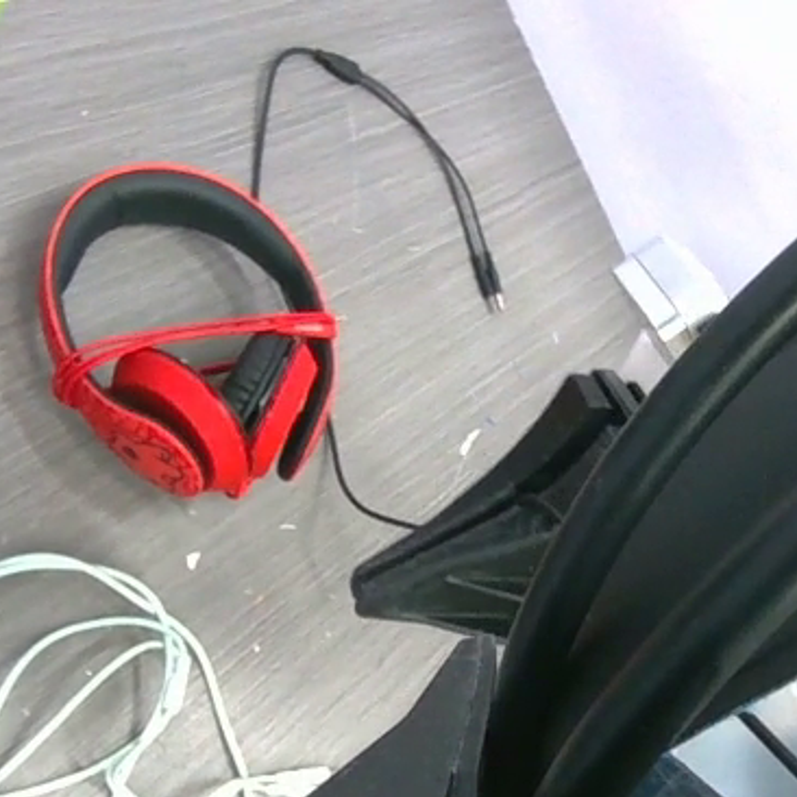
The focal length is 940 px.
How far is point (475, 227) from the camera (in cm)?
73.7
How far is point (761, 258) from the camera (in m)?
0.832
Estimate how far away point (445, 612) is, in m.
0.367
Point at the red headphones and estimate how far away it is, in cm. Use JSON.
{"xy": [199, 425], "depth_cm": 46.3}
